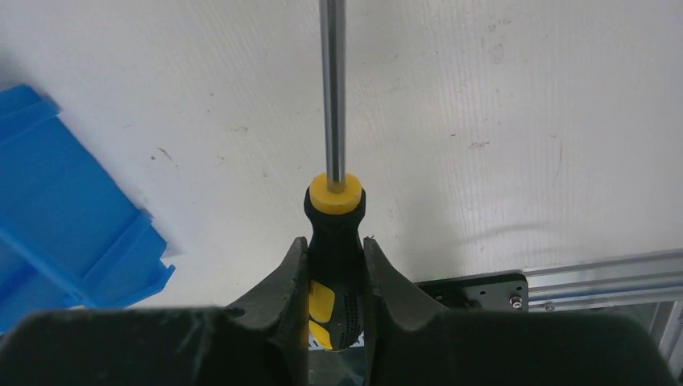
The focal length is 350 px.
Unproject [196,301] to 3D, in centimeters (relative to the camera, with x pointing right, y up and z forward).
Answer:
(-20.0, -14.4, 47.5)

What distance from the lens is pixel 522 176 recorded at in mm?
312

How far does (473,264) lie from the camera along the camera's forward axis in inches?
15.23

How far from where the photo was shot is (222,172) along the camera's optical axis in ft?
1.105

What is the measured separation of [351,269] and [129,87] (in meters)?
0.275

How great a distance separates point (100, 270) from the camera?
12.47 inches

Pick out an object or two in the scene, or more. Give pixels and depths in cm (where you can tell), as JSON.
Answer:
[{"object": "yellow-and-black screwdriver", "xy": [334, 241], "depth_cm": 12.0}, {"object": "base plate", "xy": [471, 289]}, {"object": "bin", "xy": [64, 225], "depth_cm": 30.1}]

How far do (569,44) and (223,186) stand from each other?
0.314m

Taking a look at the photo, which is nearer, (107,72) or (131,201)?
(107,72)

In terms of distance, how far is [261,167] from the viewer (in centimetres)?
33.0

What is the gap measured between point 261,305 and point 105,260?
0.326 meters

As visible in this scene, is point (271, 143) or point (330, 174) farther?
point (271, 143)

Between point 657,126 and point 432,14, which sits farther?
point 657,126

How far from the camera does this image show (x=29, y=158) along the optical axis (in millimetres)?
287

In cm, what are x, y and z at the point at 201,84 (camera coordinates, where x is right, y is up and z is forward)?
(-11.5, 9.2, 28.4)

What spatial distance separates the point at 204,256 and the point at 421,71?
32.1 cm

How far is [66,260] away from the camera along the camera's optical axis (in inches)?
11.58

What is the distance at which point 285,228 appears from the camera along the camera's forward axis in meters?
0.377
